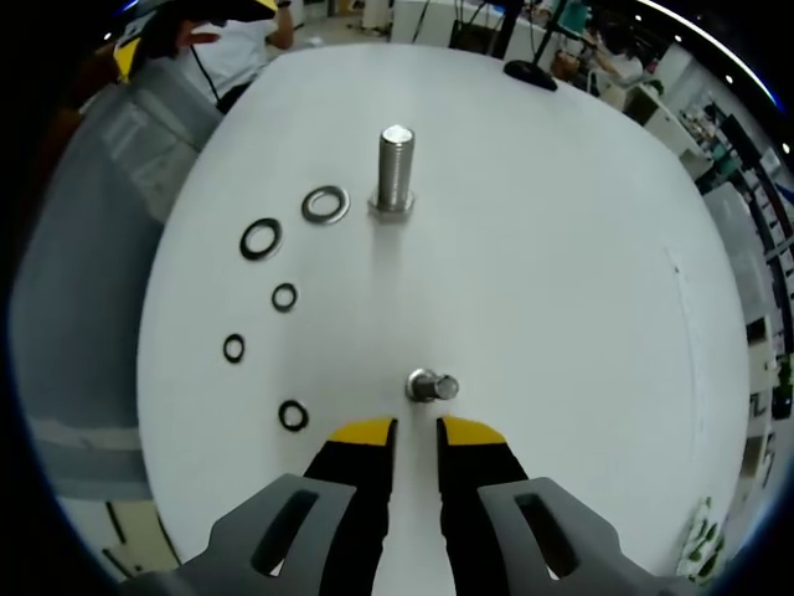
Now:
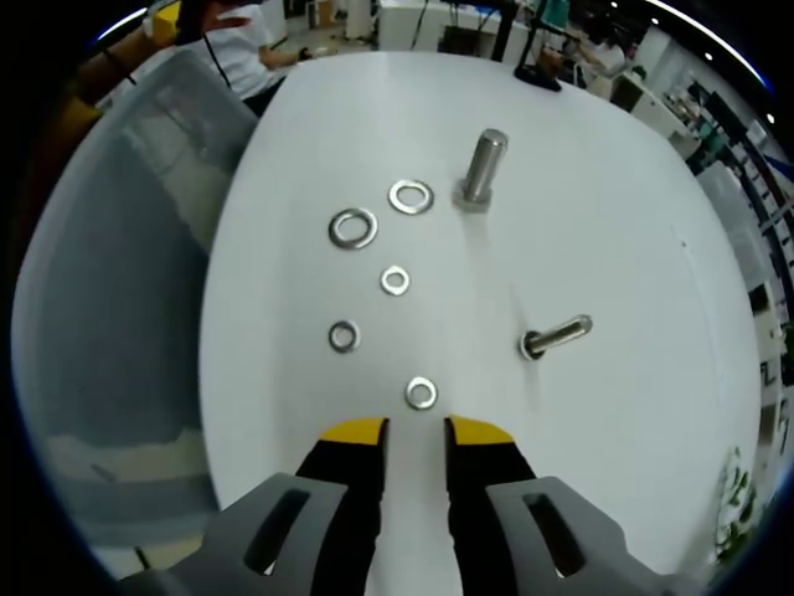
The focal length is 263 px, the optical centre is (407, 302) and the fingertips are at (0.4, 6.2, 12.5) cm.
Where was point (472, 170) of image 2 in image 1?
[380, 177]
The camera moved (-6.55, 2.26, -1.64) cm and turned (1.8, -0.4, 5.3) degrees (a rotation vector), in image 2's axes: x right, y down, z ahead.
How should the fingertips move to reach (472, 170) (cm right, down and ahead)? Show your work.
Match in image 1: (380, 177)
Lens distortion: too large to triangulate
Depth ≈ 16.4 cm
Right of the camera ≈ 4.5 cm
Down from the camera ≈ -9.3 cm
From the fingertips = (right, down, depth) − fingertips = (4.5, -9.3, 16.4) − (0.4, 6.2, 12.5) = (4.1, -15.5, 3.9) cm
Between the fingers? no
